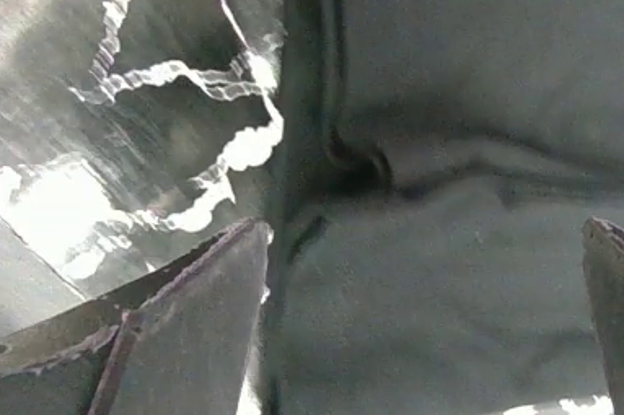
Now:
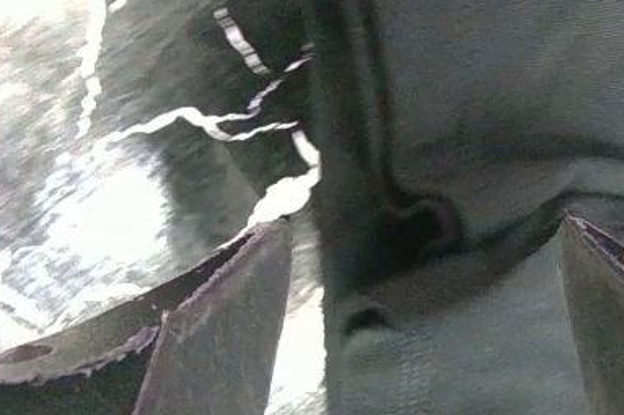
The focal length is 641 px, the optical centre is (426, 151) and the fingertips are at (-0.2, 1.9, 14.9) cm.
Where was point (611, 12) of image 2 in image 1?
[504, 32]
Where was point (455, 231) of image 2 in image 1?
[386, 184]
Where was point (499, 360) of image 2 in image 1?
[408, 298]
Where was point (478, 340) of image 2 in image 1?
[393, 278]
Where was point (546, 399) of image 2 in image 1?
[443, 336]
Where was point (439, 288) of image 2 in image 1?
[369, 230]
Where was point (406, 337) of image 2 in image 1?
[338, 271]
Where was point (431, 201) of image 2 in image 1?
[369, 159]
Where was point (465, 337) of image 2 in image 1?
[387, 275]
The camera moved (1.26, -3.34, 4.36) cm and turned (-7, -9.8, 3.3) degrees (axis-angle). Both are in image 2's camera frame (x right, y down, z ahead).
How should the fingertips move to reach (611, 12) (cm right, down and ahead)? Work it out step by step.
Match in image 1: (504, 32)
Lens distortion: small
With the camera's turn undone = (504, 32) rotated by (7, 9.8, -3.3) degrees = (613, -65)
Parallax in y = -65 - 12 = -77 px
Pixels from centre = -65 - 151 = -216 px
Depth = (focal length * move down - pixels from centre * move ahead) / parallax = (641 * (-3.34) - (-216) * 4.36) / (-77) = (-2140.94 - (-941.76)) / (-77) = -1199.18 / (-77) = 15.6 cm
Right of the camera = (x - centre x) * depth / focal length = (611 - 426) * 15.6 / 641 = 4.5 cm
Down from the camera = (y - centre y) * depth / focal length = (12 - 151) * 15.6 / 641 = -3.4 cm
From the fingertips = (right, down, depth) - fingertips = (4.5, -3.4, 15.6) - (-0.2, 1.9, 14.9) = (4.7, -5.3, 0.7) cm
Would closing now pinch that exact spot? no
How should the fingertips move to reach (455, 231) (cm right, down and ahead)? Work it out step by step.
Match in image 1: (386, 184)
Lens distortion: small
With the camera's turn undone = (386, 184) rotated by (7, 9.8, -3.3) degrees = (496, 104)
Parallax in y = 104 - 231 = -127 px
Pixels from centre = 104 - 151 = -47 px
Depth = (focal length * move down - pixels from centre * move ahead) / parallax = (641 * (-3.34) - (-47) * 4.36) / (-127) = (-2140.94 - (-204.92)) / (-127) = -1936.02 / (-127) = 15.2 cm
Right of the camera = (x - centre x) * depth / focal length = (455 - 426) * 15.2 / 641 = 0.7 cm
Down from the camera = (y - centre y) * depth / focal length = (231 - 151) * 15.2 / 641 = 1.9 cm
From the fingertips = (right, down, depth) - fingertips = (0.7, 1.9, 15.2) - (-0.2, 1.9, 14.9) = (0.9, 0.0, 0.3) cm
Would closing now pinch that exact spot? yes
